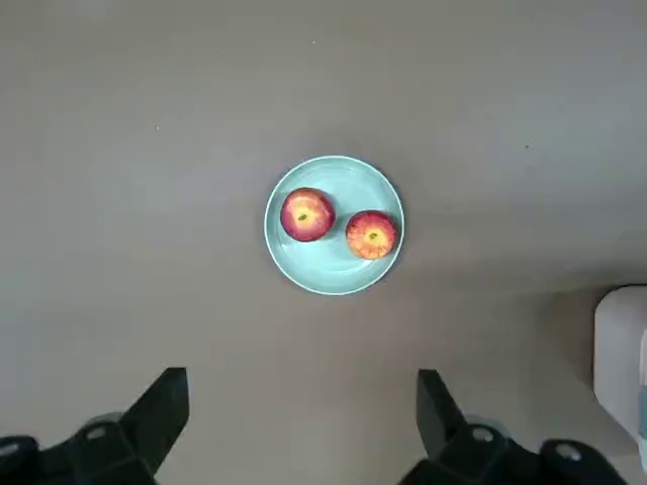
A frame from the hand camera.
Operator: Do we move right or left to line up with the green plate located at (335, 279)?
A: right B: left
Robot: A
